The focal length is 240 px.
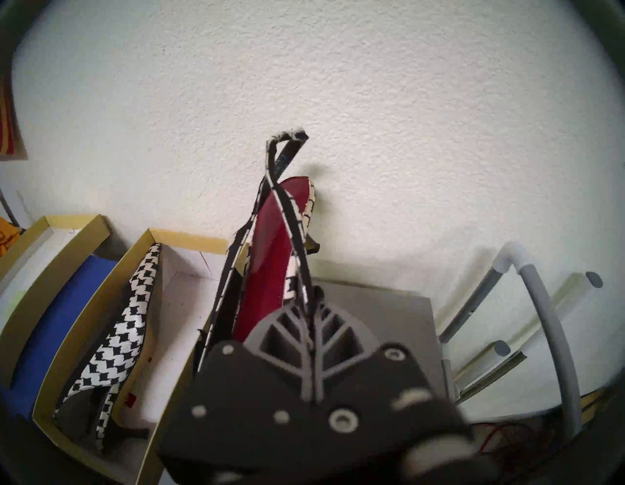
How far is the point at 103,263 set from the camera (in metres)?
0.289

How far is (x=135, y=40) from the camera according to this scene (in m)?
0.159

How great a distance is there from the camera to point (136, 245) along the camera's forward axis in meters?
0.282

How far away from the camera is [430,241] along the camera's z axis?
242 millimetres

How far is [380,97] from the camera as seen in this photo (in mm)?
167

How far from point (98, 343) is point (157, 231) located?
15.4cm

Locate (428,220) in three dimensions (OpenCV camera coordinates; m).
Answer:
(0.117, -0.018, 0.226)

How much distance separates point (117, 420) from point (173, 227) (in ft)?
0.798

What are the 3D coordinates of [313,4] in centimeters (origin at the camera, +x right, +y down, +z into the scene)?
(0.3, -15.7, 13.4)

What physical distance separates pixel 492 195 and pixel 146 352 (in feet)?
1.361

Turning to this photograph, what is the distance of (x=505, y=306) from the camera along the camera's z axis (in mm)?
285

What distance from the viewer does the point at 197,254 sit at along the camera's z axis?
1.043ft

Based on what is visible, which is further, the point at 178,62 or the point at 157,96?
the point at 157,96

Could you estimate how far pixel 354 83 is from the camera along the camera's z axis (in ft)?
0.538

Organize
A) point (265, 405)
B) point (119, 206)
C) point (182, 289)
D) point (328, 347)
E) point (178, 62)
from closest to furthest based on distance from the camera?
1. point (265, 405)
2. point (328, 347)
3. point (178, 62)
4. point (119, 206)
5. point (182, 289)

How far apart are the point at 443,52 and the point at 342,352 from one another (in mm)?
194

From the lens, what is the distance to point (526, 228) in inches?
8.19

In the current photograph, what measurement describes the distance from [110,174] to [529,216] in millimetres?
472

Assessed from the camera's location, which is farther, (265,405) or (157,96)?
(157,96)

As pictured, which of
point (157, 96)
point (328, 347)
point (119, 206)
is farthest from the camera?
point (119, 206)

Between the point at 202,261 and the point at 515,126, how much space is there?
37.5cm

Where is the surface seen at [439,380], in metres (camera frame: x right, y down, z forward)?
(0.100, 0.109, 0.164)

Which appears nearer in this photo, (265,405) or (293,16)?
(265,405)
